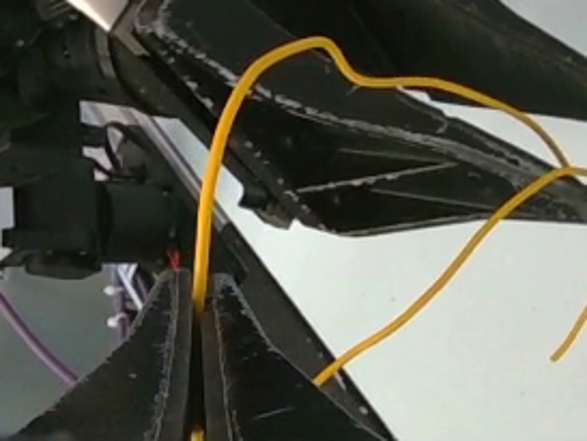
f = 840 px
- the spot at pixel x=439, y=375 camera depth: 0.45 m.
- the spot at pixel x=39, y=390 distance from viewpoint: 0.85 m.
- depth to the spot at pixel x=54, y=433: 0.07 m.
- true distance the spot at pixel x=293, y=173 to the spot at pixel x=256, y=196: 0.02 m.
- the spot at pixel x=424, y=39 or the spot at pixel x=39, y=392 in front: The spot at pixel x=424, y=39.
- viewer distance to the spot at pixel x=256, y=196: 0.26 m.
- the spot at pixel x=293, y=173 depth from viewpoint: 0.25 m.
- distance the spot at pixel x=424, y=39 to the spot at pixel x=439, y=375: 0.25 m.
